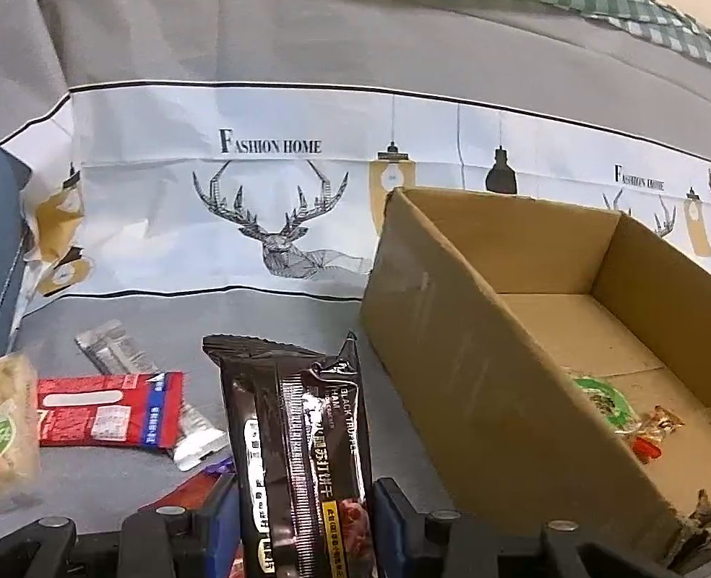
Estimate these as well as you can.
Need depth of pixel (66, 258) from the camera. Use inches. 19.5 inches.
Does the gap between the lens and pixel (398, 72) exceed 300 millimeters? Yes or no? Yes.
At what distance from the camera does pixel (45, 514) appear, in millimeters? 251 millimeters.
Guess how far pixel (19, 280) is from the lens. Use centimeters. 45.6 centimeters.
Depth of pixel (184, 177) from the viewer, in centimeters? 57.8 centimeters.
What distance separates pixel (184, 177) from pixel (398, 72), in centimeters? 30.0 centimeters.
